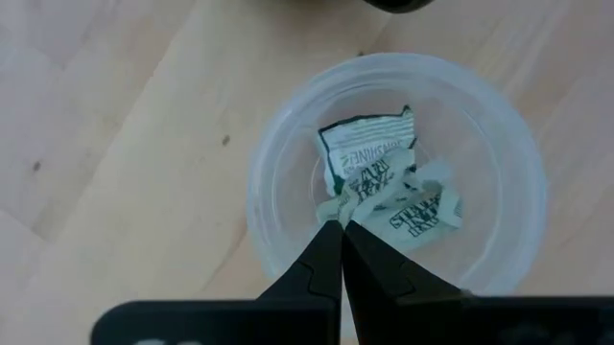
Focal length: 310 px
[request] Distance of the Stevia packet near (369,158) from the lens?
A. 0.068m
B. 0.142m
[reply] B
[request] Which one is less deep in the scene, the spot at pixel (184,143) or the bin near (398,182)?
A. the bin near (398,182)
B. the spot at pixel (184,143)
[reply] A
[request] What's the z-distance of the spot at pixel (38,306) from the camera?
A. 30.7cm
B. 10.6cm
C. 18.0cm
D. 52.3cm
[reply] C
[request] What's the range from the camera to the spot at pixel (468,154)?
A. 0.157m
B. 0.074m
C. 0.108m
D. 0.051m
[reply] A
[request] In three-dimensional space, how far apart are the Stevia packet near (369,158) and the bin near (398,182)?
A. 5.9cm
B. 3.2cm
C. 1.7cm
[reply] C
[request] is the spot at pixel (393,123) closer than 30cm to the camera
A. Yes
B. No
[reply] A
